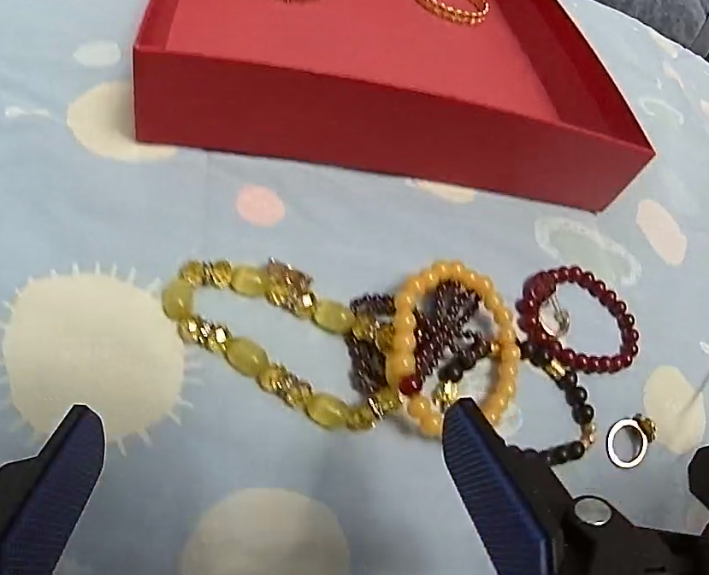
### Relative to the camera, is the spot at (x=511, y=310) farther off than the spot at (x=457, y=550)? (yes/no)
yes

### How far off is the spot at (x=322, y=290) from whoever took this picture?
192 mm

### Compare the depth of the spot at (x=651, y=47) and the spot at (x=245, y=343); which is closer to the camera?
the spot at (x=245, y=343)

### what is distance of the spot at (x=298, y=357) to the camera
176 mm

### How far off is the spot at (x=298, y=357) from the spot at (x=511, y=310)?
95 mm

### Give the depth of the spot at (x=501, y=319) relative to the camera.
197 mm

